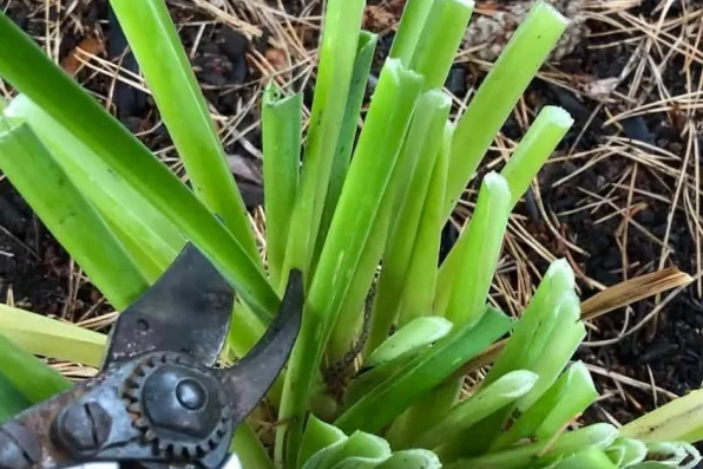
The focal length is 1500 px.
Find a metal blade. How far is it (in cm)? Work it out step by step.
Pixel: (265, 352)
Endpoints: (234, 418), (301, 274)
Apparent size = √((301 - 234)² + (418 - 274)²) = 159 px
Actual size ≈ 5.1 cm
Depth = focal length × actual size / apparent size = 1500 × 5.1 / 159 = 48.1 cm
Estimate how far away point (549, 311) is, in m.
0.48
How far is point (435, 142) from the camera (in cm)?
48.8
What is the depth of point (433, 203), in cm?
50.3
